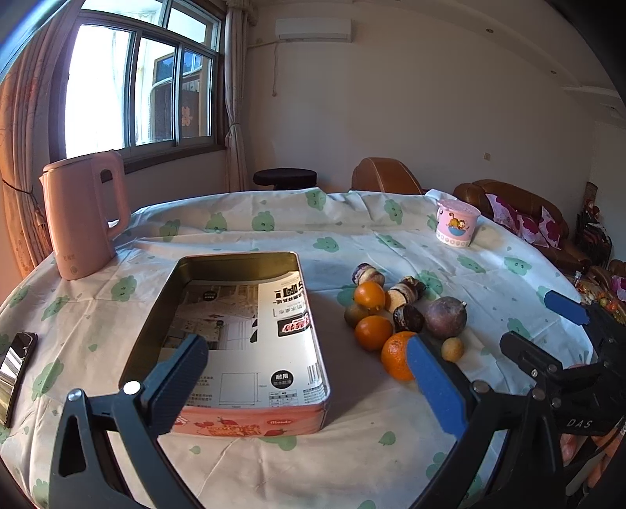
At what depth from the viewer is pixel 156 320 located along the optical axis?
7.70 inches

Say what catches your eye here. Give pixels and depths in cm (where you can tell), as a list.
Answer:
- sofa [527, 199]
- pink kettle [84, 213]
- phone [16, 364]
- open pink tin box [243, 336]: 22.3 cm
- stool [285, 178]: 197.8 cm

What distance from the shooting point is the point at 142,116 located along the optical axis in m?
1.056

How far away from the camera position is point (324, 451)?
131mm

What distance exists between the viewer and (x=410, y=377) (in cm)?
17.3

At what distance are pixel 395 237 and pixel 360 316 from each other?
281mm

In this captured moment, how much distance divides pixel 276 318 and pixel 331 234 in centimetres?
24.4

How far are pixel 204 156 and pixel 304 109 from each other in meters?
1.135

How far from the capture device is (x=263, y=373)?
0.187 metres

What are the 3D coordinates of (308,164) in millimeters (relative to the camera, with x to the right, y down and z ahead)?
(28, -1098, 2381)

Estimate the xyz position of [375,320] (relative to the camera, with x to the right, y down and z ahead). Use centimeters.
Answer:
(6.5, 4.8, 21.3)

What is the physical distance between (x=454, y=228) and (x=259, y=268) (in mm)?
396

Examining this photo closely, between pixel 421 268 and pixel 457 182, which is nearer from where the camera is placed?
pixel 421 268

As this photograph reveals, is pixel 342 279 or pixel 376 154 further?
pixel 376 154

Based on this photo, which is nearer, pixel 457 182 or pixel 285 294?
pixel 285 294

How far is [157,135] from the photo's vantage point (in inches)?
50.79

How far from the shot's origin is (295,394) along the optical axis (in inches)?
6.71

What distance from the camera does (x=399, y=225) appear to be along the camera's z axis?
49.1 centimetres
